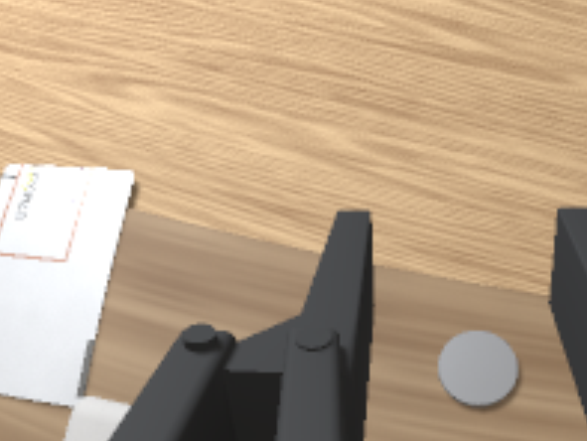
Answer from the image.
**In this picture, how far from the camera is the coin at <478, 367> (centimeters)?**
It's about 19.4 cm away.

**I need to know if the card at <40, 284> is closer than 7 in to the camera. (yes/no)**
no

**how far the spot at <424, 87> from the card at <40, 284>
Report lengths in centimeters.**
Close to 15.6 cm.

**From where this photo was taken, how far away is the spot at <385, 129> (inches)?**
Looks like 9.7 in.

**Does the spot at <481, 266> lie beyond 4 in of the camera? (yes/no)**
yes

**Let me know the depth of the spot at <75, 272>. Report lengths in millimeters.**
224 mm from the camera.

